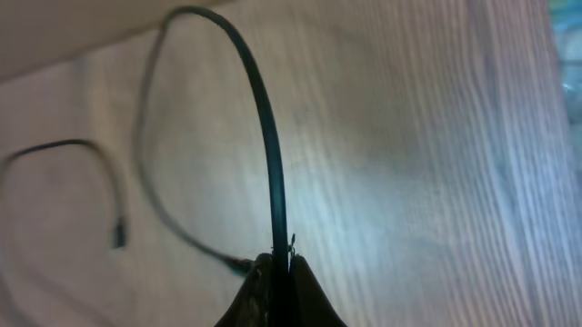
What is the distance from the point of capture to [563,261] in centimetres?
23.5

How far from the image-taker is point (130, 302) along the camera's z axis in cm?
31.0

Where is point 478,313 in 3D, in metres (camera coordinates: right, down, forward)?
(0.163, 0.130, 0.250)

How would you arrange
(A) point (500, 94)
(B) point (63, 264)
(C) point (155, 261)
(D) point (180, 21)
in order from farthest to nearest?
(B) point (63, 264) → (C) point (155, 261) → (D) point (180, 21) → (A) point (500, 94)

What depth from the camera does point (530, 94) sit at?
224 mm

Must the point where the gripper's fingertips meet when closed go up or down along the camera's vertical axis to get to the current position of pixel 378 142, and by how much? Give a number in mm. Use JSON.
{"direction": "up", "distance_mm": 52}

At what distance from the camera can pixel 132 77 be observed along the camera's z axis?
0.915 ft

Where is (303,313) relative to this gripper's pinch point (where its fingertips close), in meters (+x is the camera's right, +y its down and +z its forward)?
(0.003, -0.004, -0.036)

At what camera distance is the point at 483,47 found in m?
0.226

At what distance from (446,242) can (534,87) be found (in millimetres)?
139

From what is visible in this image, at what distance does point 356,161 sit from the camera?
0.828 feet

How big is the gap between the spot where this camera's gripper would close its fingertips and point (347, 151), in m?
0.172

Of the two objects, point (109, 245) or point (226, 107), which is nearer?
point (226, 107)

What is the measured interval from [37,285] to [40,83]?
22.4 centimetres

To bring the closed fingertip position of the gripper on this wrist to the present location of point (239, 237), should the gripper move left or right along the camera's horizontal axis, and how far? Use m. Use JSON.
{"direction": "left", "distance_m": 0.046}

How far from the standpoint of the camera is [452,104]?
0.769 feet

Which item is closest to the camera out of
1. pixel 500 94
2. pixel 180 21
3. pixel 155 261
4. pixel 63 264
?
pixel 500 94

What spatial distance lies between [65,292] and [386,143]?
0.375 m

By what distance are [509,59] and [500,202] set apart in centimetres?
11.2

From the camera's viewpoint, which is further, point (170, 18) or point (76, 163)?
point (76, 163)

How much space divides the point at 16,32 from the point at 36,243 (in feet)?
0.718

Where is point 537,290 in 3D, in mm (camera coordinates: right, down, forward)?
(205, 105, 240)

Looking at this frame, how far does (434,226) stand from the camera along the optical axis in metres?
0.248

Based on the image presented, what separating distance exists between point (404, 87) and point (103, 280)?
355mm

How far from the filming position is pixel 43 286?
32.8 centimetres

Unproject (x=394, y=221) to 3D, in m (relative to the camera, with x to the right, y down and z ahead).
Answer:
(0.091, 0.051, 0.253)

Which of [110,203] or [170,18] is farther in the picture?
[110,203]
